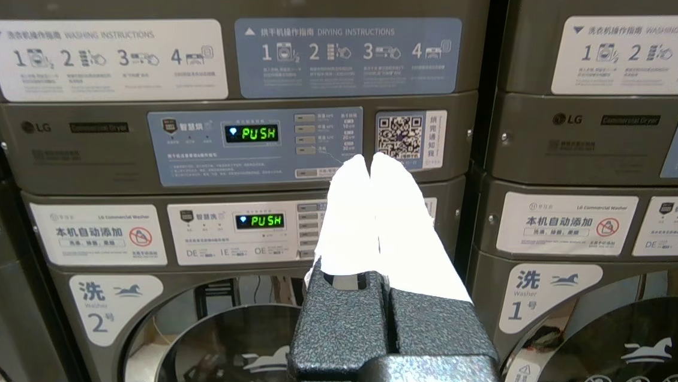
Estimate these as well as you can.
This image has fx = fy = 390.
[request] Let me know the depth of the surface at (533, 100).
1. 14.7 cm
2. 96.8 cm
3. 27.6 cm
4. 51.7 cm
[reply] 4
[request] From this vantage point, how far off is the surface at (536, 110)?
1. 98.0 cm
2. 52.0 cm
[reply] 2
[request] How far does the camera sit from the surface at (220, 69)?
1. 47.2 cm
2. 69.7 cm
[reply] 1
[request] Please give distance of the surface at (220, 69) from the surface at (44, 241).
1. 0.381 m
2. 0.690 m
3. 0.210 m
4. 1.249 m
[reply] 1
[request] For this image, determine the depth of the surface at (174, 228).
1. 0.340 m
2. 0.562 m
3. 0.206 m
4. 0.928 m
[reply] 2
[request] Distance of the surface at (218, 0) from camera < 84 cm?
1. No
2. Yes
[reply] 2
